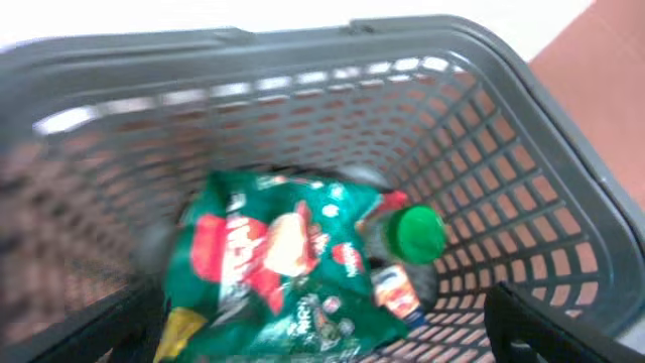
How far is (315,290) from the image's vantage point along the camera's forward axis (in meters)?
0.290

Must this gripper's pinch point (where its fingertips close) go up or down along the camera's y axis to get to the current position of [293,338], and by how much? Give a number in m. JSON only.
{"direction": "down", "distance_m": 0.091}

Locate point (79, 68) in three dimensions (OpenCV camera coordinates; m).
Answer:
(-0.143, -0.066, 0.189)

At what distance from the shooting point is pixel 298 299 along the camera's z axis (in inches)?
10.84

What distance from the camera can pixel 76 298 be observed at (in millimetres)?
226

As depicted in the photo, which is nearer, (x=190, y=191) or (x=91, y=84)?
(x=91, y=84)

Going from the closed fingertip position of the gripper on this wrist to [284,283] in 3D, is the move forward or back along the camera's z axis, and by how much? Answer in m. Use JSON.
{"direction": "forward", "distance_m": 0.183}

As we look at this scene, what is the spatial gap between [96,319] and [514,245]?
14.86 inches

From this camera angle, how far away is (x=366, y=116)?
385 millimetres

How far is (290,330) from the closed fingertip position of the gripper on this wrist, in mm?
188

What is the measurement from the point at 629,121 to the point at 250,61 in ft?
2.727

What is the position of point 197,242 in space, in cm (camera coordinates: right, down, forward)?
(-12.6, 6.0, 32.3)

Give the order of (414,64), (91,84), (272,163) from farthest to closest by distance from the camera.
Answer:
1. (272,163)
2. (414,64)
3. (91,84)

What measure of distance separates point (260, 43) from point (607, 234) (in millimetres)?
324

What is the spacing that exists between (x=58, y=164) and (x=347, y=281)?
25.0cm

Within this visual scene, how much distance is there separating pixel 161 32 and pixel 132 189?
0.518 ft

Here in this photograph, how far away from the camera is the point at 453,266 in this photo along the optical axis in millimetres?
420

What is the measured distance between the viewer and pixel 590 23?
0.705 metres

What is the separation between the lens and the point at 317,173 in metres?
0.470

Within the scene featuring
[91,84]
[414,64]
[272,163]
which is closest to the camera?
[91,84]

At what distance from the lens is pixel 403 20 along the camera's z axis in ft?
0.983

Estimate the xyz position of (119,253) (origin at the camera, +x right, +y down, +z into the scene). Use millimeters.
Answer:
(-195, 68, 309)

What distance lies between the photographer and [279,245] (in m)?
0.296

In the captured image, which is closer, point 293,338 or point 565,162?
point 293,338

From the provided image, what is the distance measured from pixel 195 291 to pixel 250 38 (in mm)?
227

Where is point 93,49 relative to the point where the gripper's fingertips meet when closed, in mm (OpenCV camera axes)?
(-135, -111, 94)

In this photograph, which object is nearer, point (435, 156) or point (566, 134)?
point (566, 134)
